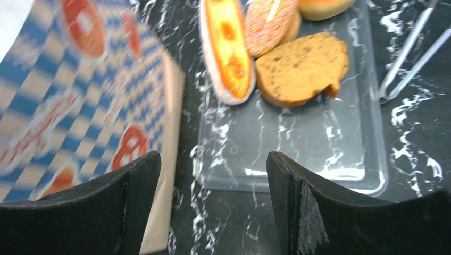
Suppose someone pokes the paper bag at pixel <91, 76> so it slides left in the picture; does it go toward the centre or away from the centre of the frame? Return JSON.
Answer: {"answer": "away from the centre"}
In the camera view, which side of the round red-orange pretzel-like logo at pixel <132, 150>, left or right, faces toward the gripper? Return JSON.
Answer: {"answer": "right"}
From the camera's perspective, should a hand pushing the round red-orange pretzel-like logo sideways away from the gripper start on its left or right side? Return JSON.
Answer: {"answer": "right"}
